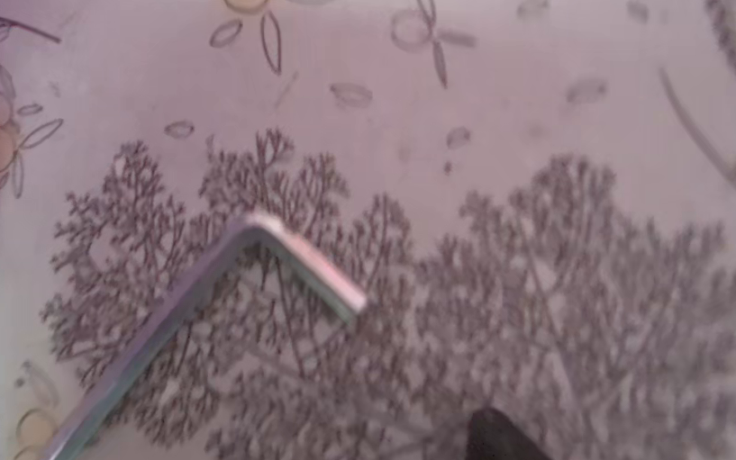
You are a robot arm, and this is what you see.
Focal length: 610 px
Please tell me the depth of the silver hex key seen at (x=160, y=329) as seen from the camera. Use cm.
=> 11.3 centimetres
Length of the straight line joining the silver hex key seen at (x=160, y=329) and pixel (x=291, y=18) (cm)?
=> 6.0 centimetres
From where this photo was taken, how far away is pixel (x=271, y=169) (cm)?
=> 11.1 centimetres
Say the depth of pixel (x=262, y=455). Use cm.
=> 11.4 centimetres
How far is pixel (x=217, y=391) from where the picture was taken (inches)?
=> 4.5 inches
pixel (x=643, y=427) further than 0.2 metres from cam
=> nope
